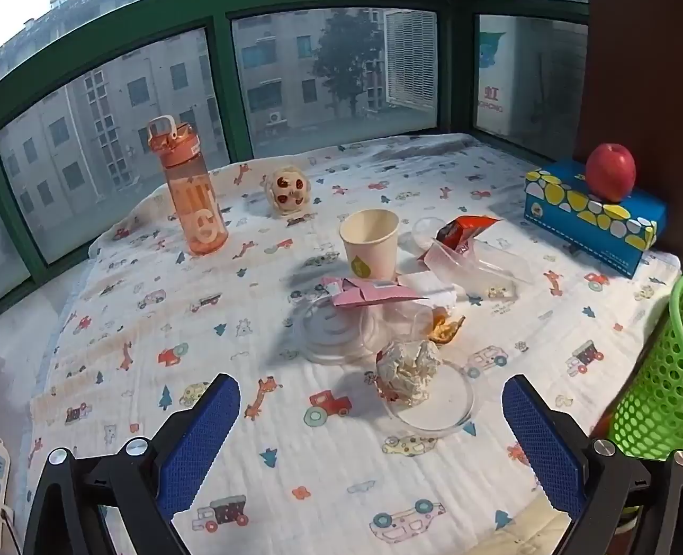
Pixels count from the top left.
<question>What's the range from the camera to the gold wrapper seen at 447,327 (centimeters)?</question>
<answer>31.9 cm</answer>
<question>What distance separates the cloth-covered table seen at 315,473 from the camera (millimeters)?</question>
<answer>233 mm</answer>
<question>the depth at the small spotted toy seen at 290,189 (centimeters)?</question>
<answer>54.3 cm</answer>
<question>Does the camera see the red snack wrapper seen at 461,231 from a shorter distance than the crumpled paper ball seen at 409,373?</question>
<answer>no</answer>
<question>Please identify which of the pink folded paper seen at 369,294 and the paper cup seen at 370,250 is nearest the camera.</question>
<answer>the pink folded paper</answer>
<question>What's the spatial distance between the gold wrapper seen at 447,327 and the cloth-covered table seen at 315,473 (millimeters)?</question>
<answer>192 mm</answer>
